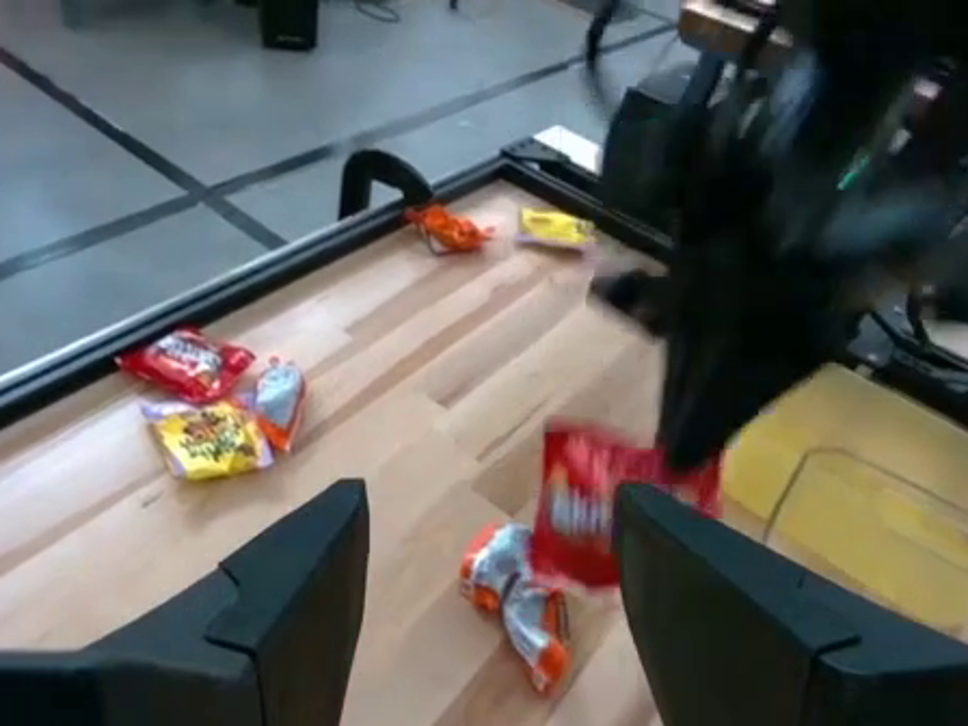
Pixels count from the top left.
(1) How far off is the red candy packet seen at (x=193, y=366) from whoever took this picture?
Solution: approximately 482 mm
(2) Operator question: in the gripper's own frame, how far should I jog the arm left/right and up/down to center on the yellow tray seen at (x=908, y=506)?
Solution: 265 mm right / 144 mm down
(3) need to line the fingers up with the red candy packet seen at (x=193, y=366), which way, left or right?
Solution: left
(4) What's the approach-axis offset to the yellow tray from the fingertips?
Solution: approximately 263 mm
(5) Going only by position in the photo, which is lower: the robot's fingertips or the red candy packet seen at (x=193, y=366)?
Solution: the robot's fingertips
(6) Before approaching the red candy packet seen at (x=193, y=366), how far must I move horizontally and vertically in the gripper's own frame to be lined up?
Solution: 177 mm left / 90 mm down
